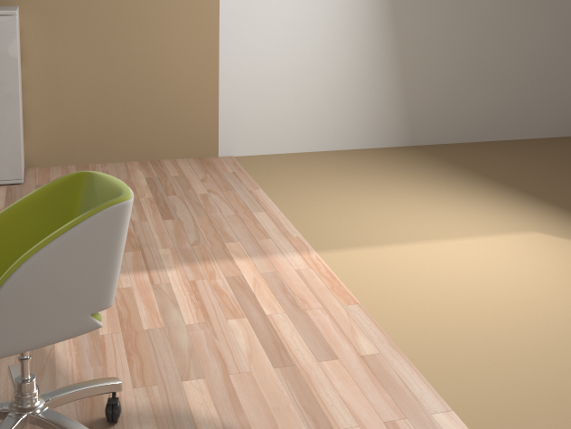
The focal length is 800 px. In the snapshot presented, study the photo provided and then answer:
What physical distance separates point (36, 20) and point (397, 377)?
3454 millimetres

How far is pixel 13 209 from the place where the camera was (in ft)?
8.15

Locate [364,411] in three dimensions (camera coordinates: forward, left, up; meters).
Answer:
(2.83, -0.27, -0.65)

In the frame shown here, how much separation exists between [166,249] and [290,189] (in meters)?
1.21

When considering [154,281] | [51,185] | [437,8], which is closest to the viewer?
[51,185]

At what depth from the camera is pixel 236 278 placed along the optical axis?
12.5 ft

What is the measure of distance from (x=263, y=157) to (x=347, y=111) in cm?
74

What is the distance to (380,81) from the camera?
596 centimetres

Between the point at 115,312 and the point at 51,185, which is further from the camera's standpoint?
the point at 115,312

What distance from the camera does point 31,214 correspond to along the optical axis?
2521mm

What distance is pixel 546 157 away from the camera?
19.6 feet

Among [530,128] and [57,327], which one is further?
[530,128]

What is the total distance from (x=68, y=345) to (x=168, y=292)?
571 millimetres

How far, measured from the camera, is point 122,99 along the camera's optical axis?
5446mm

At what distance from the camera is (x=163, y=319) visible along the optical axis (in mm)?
3410

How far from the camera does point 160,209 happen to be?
4.69 m

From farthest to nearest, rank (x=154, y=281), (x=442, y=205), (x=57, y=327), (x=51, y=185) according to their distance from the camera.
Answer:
(x=442, y=205), (x=154, y=281), (x=51, y=185), (x=57, y=327)

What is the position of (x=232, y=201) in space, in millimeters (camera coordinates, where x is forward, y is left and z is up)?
(4848, 318, 82)

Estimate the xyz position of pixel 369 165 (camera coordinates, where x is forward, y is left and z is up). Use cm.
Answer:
(567, -59, 35)

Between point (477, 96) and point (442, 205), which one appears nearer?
point (442, 205)

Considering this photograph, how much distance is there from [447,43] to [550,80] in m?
1.01

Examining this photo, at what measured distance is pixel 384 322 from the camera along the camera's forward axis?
3427 millimetres

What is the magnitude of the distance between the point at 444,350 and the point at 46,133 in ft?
10.8
